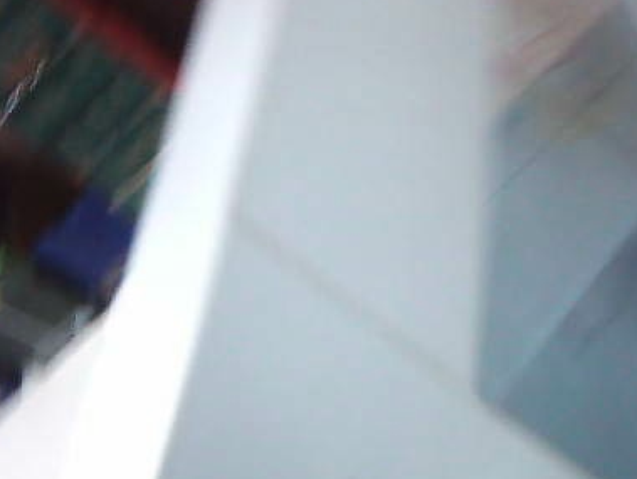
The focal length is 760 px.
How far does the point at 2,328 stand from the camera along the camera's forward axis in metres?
1.66

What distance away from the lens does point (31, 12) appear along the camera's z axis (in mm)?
1401

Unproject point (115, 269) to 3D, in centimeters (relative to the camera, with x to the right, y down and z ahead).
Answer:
(-46.2, 7.2, 181.3)

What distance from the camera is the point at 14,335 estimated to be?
167.8 cm

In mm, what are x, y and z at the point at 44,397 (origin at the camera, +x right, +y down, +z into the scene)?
(-571, 333, 1655)

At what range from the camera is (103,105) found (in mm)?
1536

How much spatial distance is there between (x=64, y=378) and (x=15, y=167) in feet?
1.59

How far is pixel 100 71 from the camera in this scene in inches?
59.05

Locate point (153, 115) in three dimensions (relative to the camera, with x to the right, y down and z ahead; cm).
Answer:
(-32.2, -24.3, 157.9)

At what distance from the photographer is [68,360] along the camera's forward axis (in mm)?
1677

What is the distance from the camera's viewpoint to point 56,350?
5.704 feet

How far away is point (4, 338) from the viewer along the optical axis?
1.67m

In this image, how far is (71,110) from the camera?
1514 mm
